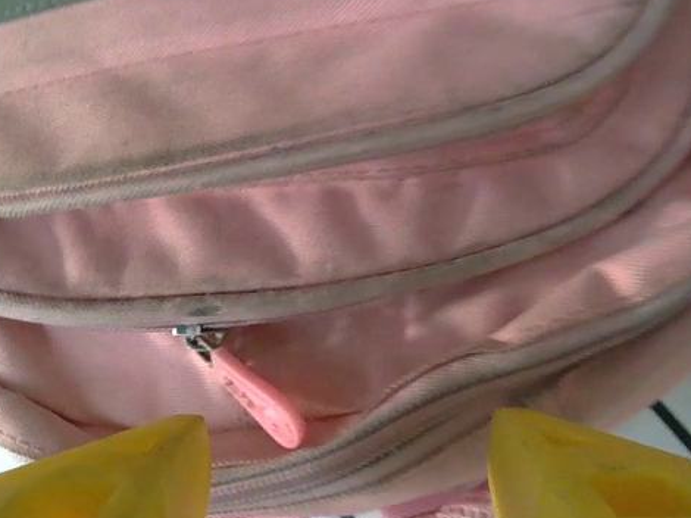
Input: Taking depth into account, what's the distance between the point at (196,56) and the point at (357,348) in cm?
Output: approximately 8.0cm
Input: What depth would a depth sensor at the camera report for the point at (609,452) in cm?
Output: approximately 7.5cm
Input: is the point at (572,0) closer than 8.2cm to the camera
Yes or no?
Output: no
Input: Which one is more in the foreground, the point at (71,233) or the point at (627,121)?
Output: the point at (627,121)
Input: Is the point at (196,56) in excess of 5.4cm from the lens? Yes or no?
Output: yes
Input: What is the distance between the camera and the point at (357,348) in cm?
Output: approximately 14.5cm
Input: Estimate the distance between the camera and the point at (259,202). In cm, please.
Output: approximately 13.9cm
